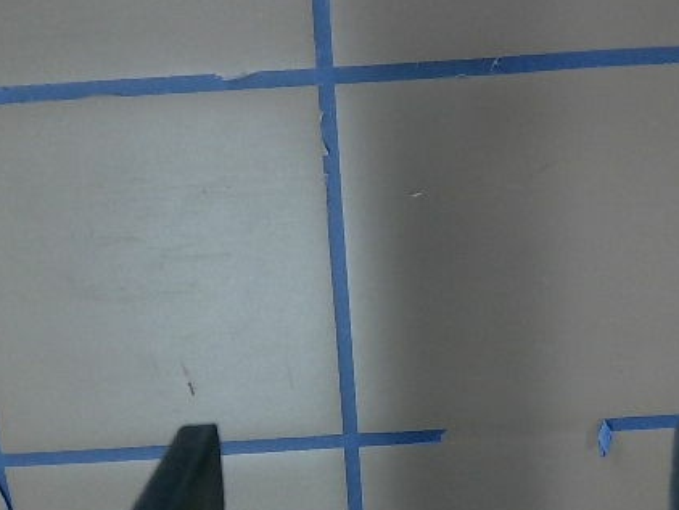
The surface at (x=425, y=169) from the surface at (x=599, y=337), distance?
1: 2.9 inches
2: 1.3 inches
3: 6.1 inches
3
What's the distance to the surface at (x=626, y=292) from the camera position?
1: 26.7 inches
2: 18.3 inches
2
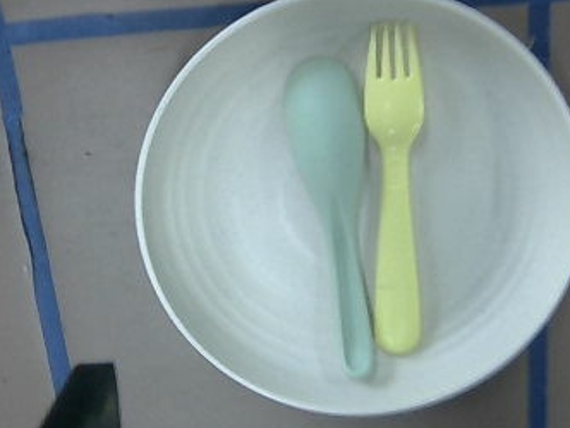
The surface at (x=105, y=103) from the surface at (x=471, y=124), distance?
1: 50.5 inches
2: 13.0 inches
3: 6.6 inches
4: 25.6 inches
3
What's the distance to the surface at (x=471, y=124) from the camera position?
1: 27.4 inches
2: 4.0 inches
3: 7.6 inches
4: 14.5 inches
4
